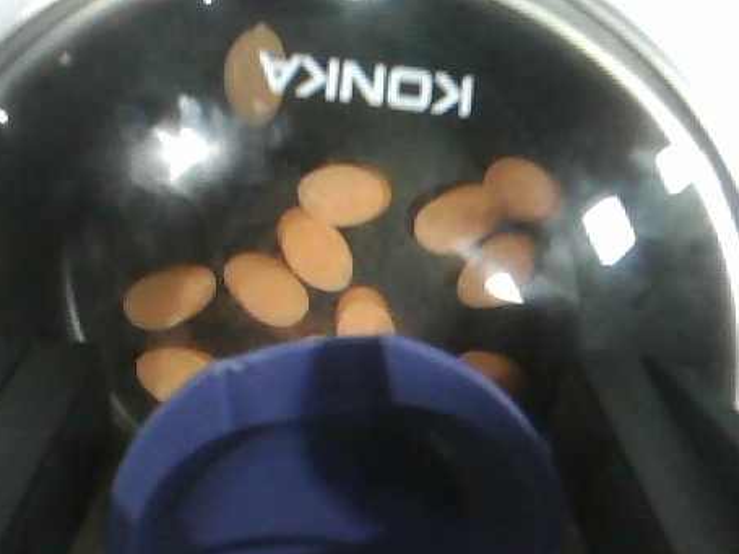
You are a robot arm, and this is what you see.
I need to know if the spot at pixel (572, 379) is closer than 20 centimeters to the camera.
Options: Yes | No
Yes
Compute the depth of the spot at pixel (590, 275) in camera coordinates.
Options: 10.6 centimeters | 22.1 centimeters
22.1 centimeters
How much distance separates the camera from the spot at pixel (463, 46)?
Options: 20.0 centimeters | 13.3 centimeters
20.0 centimeters
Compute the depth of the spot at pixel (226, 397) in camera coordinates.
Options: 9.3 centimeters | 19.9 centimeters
9.3 centimeters
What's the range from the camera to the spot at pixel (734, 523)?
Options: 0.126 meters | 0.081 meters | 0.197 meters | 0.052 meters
0.081 meters
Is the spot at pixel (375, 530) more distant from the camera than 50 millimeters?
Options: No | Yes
Yes
